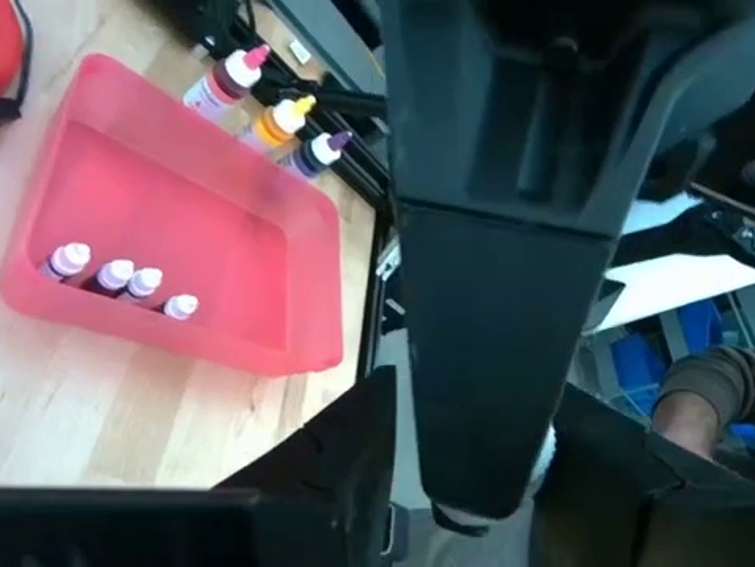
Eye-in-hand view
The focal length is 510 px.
Input: How much should the claw move across and up or down to aim at the bottle at pixel 225,85? In centimetres, please.
Output: Shift 16.8 cm to the left and 7.1 cm up.
Input: In gripper-forward terms, how far away is the bottle at pixel 225,85 from the tips? In centimetres, please.
Output: 38.5 cm along the approach axis.
